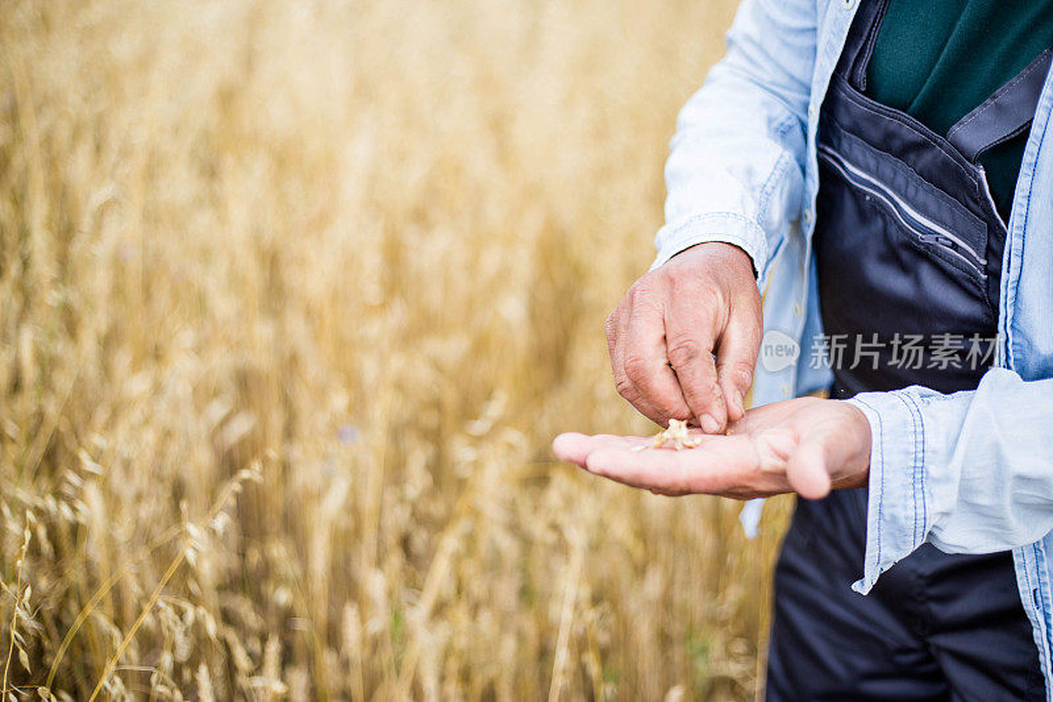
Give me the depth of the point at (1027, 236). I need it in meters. That's 0.538 m.
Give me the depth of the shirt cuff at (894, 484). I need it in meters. That's 0.522 m.
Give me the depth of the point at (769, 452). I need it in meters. That's 0.528 m.
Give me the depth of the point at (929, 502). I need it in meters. That's 0.521 m.
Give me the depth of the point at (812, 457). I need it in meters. That's 0.489 m.
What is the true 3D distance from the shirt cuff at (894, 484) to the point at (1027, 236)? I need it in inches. I'd say 6.8 in.
